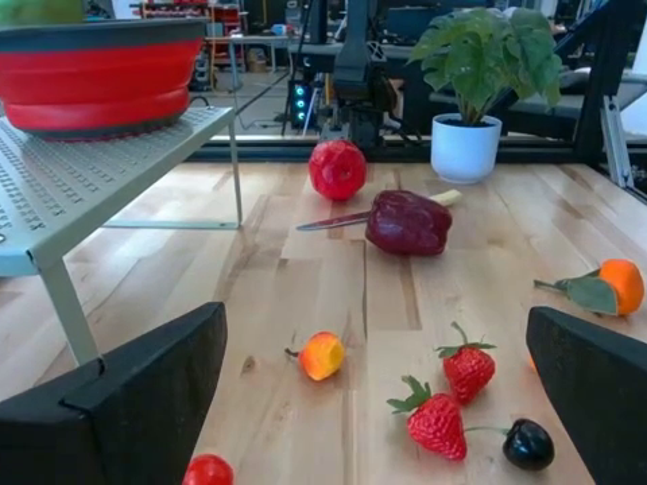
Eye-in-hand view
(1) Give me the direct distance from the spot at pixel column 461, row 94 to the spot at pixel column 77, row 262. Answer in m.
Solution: 0.539 m
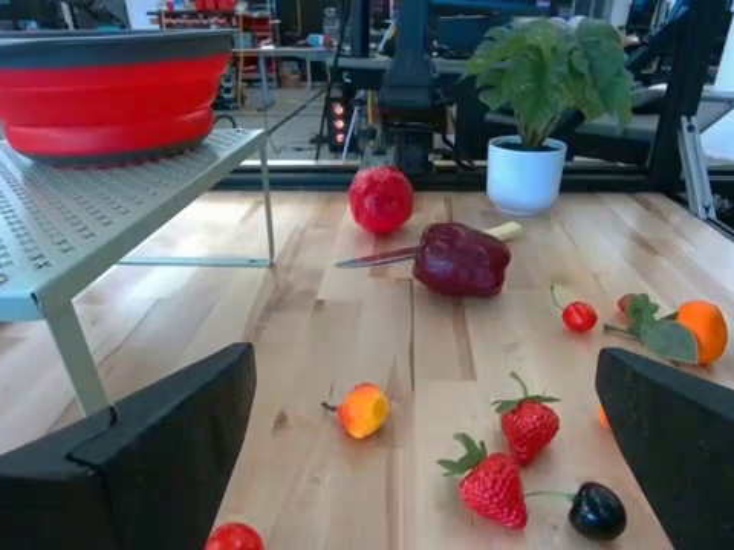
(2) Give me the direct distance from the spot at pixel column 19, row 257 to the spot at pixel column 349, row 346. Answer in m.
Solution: 0.229 m
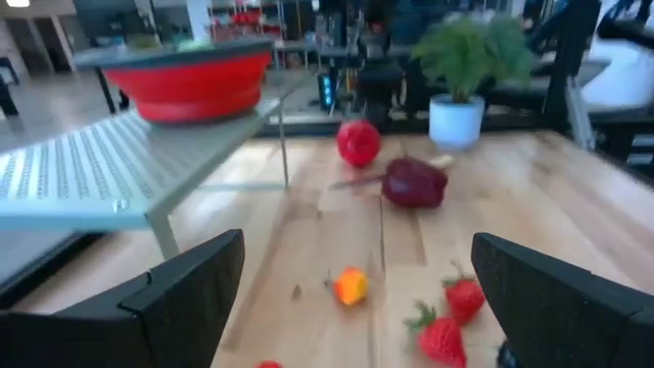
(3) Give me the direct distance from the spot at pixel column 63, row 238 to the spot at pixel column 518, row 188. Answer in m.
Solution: 0.619 m
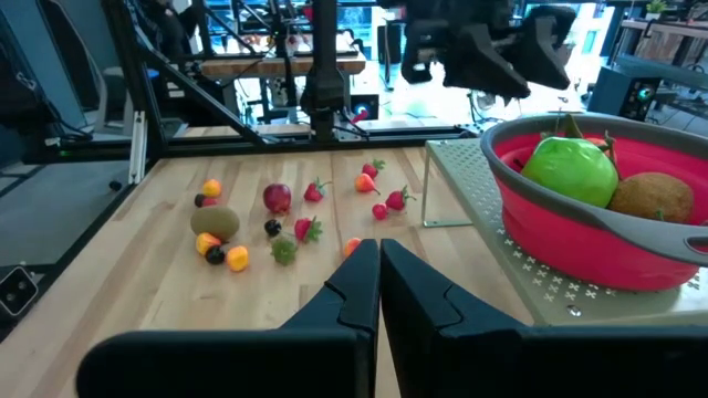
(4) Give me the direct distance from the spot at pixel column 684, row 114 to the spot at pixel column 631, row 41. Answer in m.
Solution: 0.786 m
